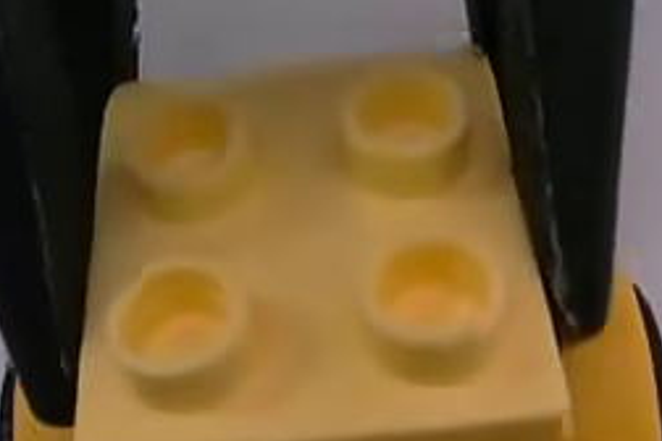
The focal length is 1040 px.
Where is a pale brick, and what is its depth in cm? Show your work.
Position in the image: (319, 418)
Endpoints: (86, 333), (541, 291)
Span in the image = sqrt((541 - 86)**2 + (333 - 291)**2) = 457 px
Real span ~ 3.3 cm
Distance = focal length * real span / span in the image = 1040 * 3.3 / 457 = 7.5 cm
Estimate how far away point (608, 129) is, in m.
0.071
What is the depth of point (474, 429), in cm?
6.9
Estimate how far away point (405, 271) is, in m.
0.074
